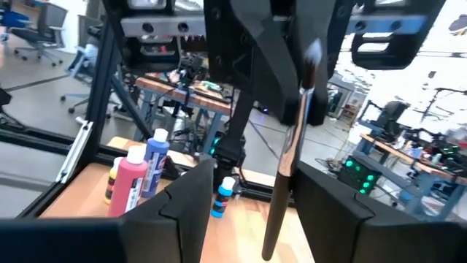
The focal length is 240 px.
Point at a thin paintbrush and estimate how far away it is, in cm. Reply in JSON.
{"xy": [289, 159], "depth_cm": 9.4}
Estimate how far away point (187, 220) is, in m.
0.07
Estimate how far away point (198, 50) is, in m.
0.15
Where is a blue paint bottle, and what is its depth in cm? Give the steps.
Pixel: (226, 188)
Endpoints: (217, 217), (229, 177)
Apparent span = √((229 - 217)² + (217 - 177)²) = 42 px
Real span ≈ 10.2 cm
Distance from the camera = focal length · real span / apparent span = 240 · 10.2 / 42 = 58.3 cm
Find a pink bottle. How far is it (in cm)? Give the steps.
Pixel: (133, 166)
Endpoints: (116, 178), (141, 185)
Apparent span = √((141 - 116)² + (185 - 178)²) = 26 px
Real span ≈ 4.5 cm
Distance from the camera = focal length · real span / apparent span = 240 · 4.5 / 26 = 41.5 cm
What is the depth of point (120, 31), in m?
0.13
